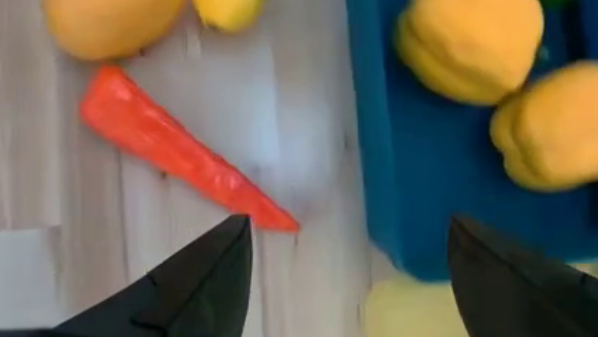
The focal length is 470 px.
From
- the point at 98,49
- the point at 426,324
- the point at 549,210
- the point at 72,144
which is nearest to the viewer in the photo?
the point at 98,49

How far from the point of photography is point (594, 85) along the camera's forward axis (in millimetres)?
266

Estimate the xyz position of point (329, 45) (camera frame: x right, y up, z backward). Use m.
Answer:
(0.021, 0.083, -0.311)

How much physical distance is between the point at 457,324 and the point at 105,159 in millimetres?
250

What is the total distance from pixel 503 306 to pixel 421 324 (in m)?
0.24

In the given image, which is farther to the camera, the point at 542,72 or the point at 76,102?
the point at 542,72

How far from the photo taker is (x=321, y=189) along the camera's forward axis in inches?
11.90

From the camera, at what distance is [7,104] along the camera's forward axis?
0.27 meters

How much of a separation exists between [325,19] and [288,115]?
0.235 feet

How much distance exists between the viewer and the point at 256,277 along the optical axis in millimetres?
290

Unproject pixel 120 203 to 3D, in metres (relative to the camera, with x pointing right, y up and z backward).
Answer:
(-0.106, -0.021, -0.279)

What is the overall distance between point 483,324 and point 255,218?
0.652ft

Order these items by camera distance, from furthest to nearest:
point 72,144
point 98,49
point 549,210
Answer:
point 549,210 > point 72,144 > point 98,49

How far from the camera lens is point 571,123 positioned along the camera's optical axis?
263mm

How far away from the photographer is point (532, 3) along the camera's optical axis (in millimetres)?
259

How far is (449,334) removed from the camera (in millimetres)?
310

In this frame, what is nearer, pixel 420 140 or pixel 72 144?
pixel 72 144

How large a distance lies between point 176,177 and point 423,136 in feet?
0.55

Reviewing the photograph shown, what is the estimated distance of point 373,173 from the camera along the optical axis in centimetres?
27.3

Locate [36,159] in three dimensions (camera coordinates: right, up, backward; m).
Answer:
(-0.152, 0.006, -0.272)

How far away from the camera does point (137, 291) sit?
0.230 feet

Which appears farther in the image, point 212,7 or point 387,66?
point 387,66

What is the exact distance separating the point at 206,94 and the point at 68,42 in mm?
82
